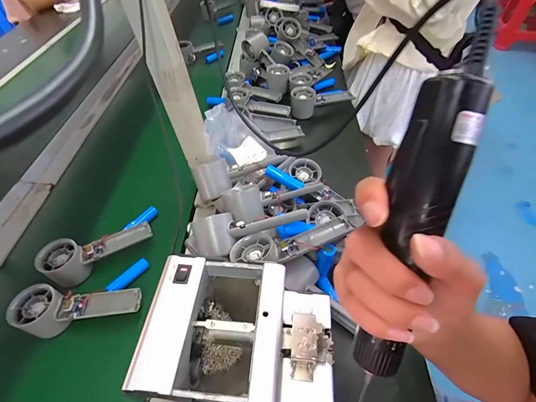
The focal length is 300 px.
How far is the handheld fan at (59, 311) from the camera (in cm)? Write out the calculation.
Edges: (8, 305), (136, 312)
Actual size ≈ 17.7 cm
Apparent size = sqrt((136 - 8)^2 + (312 - 305)^2) = 128 px
Distance = focal length * actual size / apparent size = 300 * 17.7 / 128 = 41.5 cm
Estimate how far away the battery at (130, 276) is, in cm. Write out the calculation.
Edges: (109, 291), (147, 260)
Actual size ≈ 7.6 cm
Apparent size = sqrt((147 - 109)^2 + (291 - 260)^2) = 49 px
Distance = focal length * actual size / apparent size = 300 * 7.6 / 49 = 46.5 cm
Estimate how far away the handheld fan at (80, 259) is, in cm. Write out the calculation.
Edges: (34, 259), (151, 237)
Actual size ≈ 19.0 cm
Apparent size = sqrt((151 - 34)^2 + (259 - 237)^2) = 119 px
Distance = focal length * actual size / apparent size = 300 * 19.0 / 119 = 47.9 cm
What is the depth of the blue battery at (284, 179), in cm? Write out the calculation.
Edges: (266, 168), (300, 188)
Actual size ≈ 6.5 cm
Apparent size = sqrt((300 - 266)^2 + (188 - 168)^2) = 39 px
Distance = focal length * actual size / apparent size = 300 * 6.5 / 39 = 50.0 cm
